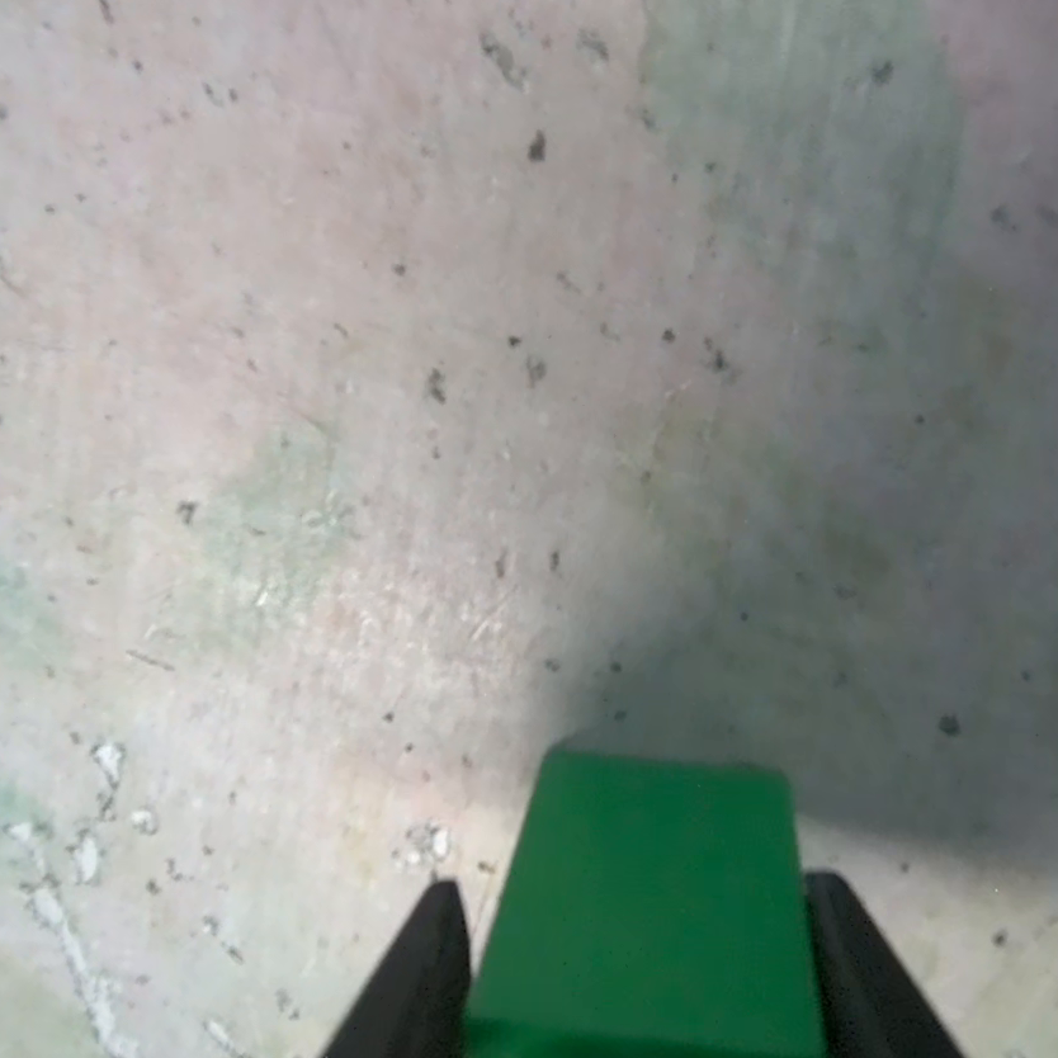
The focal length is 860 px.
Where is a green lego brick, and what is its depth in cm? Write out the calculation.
Pixel: (641, 1004)
Edge pixels: (485, 955), (811, 955)
Apparent span = 811 − 485 = 326 px
Physical span ≈ 2.9 cm
Distance = focal length × physical span / apparent span = 860 × 2.9 / 326 = 7.7 cm
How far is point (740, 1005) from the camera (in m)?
0.07
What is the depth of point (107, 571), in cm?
11.2
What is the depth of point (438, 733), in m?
0.11
